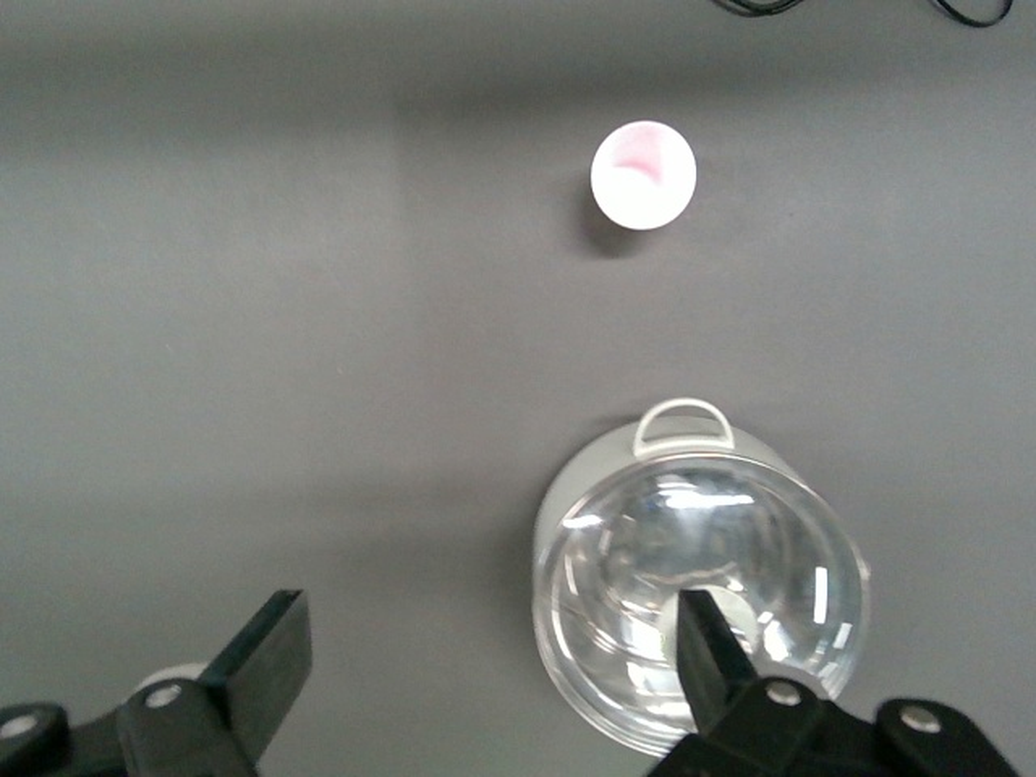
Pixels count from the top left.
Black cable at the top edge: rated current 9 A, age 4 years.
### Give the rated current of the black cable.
9 A

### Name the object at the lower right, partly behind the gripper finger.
A pot with a clear lid

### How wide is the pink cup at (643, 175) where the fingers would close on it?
81 mm

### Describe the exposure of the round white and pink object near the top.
It is overexposed, so most of its surface detail is washed out.

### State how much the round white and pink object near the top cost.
The photo can't show what it cost.

